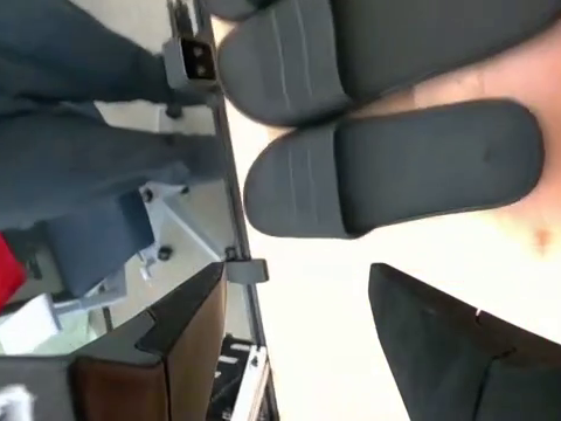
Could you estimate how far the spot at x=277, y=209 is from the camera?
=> 0.349 m.
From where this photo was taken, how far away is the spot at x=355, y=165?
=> Roughly 0.305 m.
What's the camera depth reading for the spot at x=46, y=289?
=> I'd say 1.149 m.
